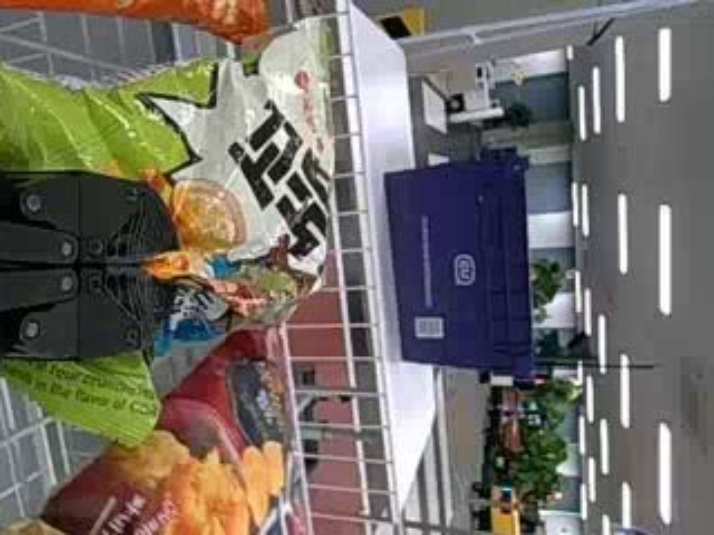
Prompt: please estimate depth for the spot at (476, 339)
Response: 117.2 centimetres, roughly.

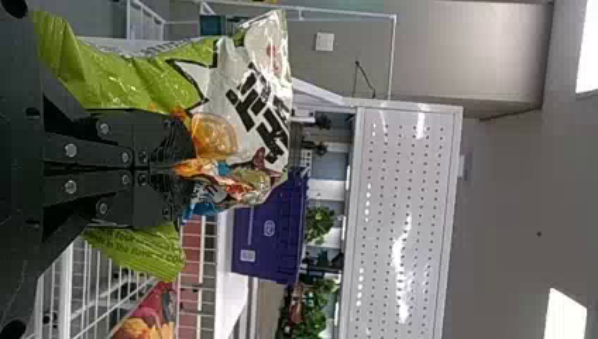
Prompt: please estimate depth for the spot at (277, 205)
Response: 141.7 centimetres, roughly.

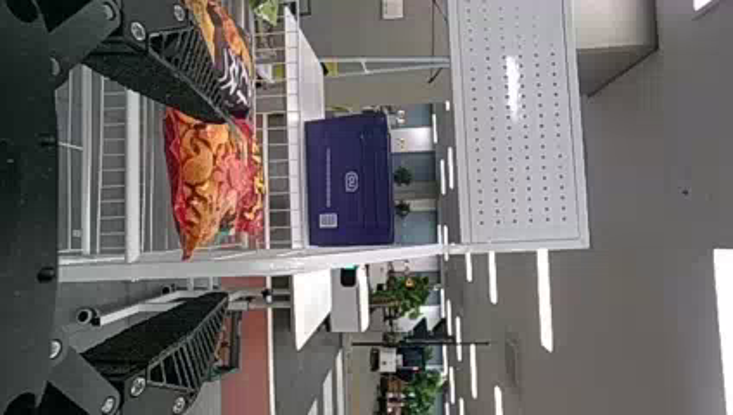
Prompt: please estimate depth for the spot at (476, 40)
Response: 60.0 centimetres, roughly.

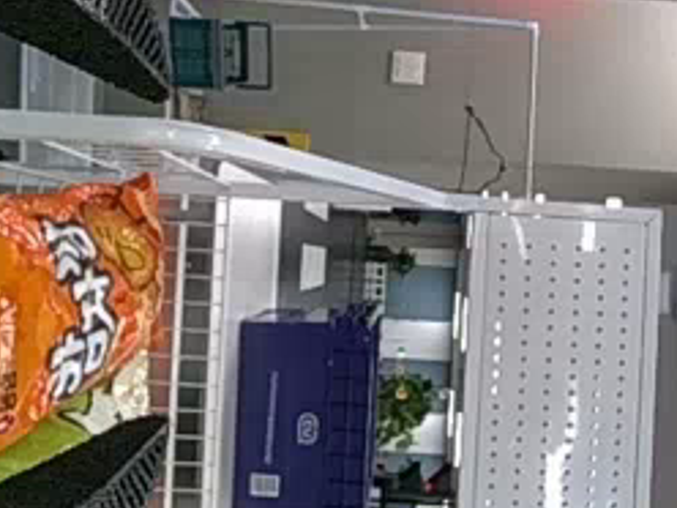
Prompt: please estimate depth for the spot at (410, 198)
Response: 51.2 centimetres, roughly.

